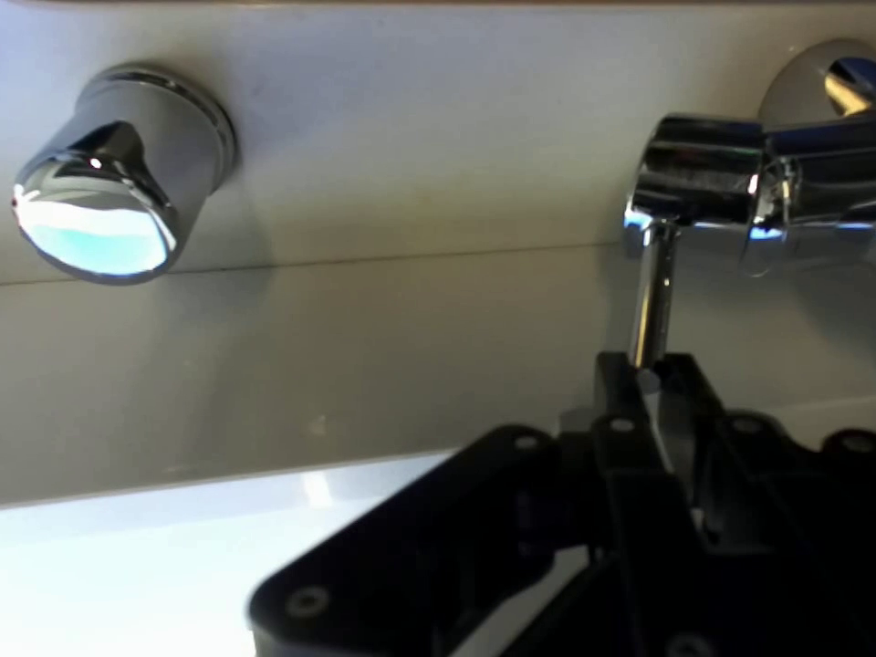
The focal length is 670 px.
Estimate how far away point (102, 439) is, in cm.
20.1
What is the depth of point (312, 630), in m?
0.079
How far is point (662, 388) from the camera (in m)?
0.166
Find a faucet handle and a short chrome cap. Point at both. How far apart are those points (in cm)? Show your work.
Faucet handle: pixel (655, 297), depth: about 18.1 cm
Short chrome cap: pixel (117, 182), depth: about 17.4 cm
Gap in the image plane: about 14.4 cm
Depth gap = 18.1 - 17.4 = 0.7 cm
Total distance = sqrt(gap in the image plane^2 + depth gap^2) = sqrt(14.4^2 + 0.7^2) = 14.4 cm
